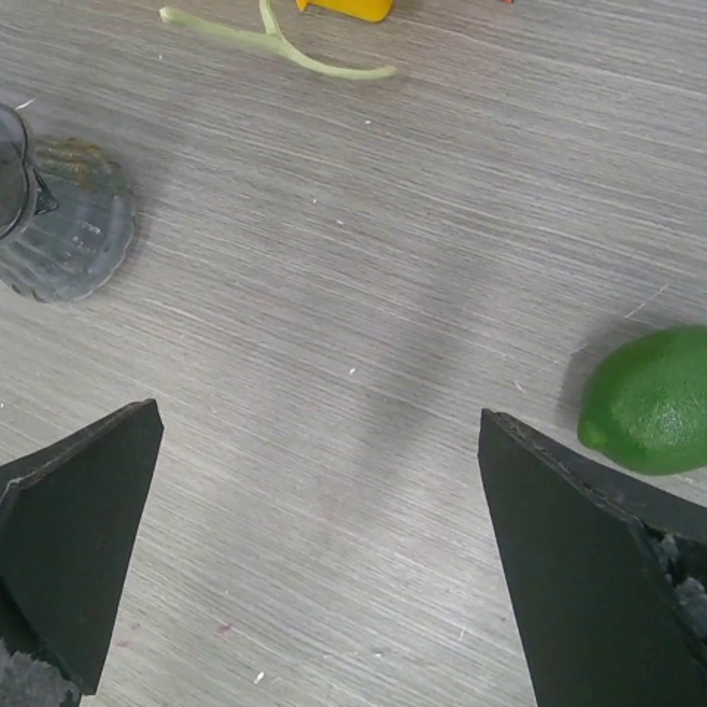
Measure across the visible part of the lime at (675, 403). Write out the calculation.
Actual size ≈ 6.9 cm
Opposite edges: (675, 326), (675, 473)
Size in pixels = 473 - 326 = 147 px
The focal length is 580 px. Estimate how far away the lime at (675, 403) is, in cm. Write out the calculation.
Distance from the camera = focal length · actual size / size in pixels = 580 · 6.9 / 147 = 27.2 cm
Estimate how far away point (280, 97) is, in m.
0.367
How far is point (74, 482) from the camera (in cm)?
10.3
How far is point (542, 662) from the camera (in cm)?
10.7
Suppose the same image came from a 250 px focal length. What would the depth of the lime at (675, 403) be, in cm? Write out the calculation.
Distance from the camera = focal length · actual size / size in pixels = 250 · 6.9 / 147 = 11.7 cm
